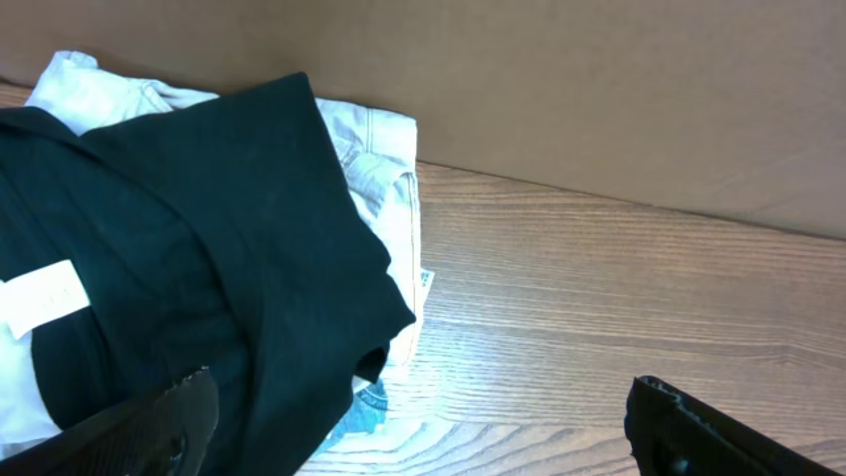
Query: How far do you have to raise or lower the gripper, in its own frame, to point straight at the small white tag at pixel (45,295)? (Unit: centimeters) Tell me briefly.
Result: It's 4.7cm down.
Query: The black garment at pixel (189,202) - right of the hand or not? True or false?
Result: False
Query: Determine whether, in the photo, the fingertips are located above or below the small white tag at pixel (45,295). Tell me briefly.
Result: The fingertips appear below the small white tag at pixel (45,295) in the photo.
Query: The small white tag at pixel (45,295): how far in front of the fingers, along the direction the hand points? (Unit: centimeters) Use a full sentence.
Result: Depth-wise, along the approach, the small white tag at pixel (45,295) lies in front of the fingers by 10.7cm.
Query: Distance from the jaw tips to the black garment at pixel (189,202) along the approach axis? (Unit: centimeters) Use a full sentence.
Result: The black garment at pixel (189,202) lies ahead of the gripper tips, along the gripper axis, by 15.0cm.
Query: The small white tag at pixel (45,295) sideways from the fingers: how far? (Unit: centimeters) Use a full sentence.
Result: The side-to-side move that centers the gripper on the small white tag at pixel (45,295) is 18.9cm to the left.
